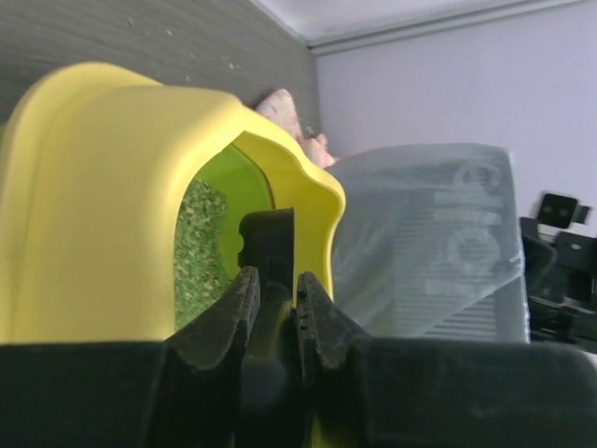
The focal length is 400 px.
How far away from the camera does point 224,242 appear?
41.6 centimetres

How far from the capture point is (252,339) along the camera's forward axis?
0.301ft

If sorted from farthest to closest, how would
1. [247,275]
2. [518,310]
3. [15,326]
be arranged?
[518,310] > [15,326] > [247,275]

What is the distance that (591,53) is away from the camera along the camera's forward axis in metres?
0.74

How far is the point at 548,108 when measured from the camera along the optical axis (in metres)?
0.77

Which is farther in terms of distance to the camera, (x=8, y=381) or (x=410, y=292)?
(x=410, y=292)

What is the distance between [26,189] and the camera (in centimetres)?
16.1

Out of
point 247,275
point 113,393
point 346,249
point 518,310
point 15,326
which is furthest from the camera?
point 346,249

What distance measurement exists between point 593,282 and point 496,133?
0.42m

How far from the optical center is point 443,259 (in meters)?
0.35

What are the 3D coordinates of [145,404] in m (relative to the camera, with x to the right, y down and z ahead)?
(-0.013, 0.016, 0.034)

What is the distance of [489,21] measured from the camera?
2.549ft

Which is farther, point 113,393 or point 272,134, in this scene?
point 272,134

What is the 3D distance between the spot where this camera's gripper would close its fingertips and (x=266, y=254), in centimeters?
3.2

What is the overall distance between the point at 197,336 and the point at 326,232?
284mm

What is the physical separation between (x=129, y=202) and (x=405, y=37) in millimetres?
808

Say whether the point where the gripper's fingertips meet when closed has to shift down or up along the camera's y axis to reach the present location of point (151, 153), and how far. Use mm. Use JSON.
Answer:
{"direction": "up", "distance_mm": 47}

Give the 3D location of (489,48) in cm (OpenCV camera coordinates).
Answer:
(36.4, -33.7, 78.3)

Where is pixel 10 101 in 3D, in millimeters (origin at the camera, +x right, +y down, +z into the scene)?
(-176, -75, 237)

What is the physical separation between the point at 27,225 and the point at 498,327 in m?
0.34

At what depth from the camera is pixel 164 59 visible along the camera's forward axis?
38.0 cm

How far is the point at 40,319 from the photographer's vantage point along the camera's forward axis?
0.501 feet

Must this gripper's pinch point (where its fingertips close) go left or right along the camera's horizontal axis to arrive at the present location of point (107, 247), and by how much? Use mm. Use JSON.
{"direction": "left", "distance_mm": 65}

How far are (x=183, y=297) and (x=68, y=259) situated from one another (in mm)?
204

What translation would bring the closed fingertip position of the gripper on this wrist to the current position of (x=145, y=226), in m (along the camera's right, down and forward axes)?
(-0.050, -0.018, 0.002)

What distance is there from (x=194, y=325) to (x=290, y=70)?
0.69m

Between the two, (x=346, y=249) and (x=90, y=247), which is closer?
(x=90, y=247)
